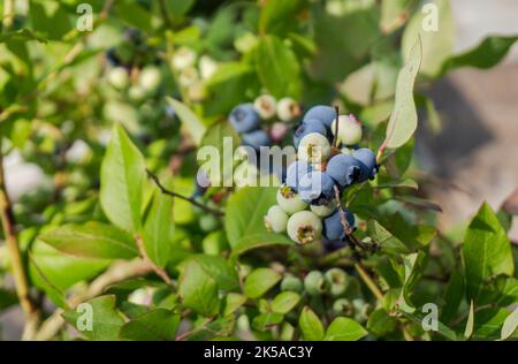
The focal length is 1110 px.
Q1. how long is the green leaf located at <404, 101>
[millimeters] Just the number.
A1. 41

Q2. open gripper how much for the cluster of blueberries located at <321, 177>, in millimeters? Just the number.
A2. 33

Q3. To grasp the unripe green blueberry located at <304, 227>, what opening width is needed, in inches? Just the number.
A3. 0.5

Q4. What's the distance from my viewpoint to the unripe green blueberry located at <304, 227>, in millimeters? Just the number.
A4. 430

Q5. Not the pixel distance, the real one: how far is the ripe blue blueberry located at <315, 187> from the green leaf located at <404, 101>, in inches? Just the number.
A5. 1.8

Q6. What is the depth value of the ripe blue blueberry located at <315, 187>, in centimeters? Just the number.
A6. 41.0

